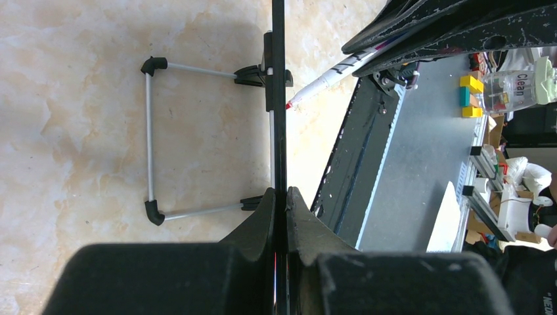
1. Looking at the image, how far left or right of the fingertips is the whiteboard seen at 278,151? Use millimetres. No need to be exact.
Left: 2 mm.
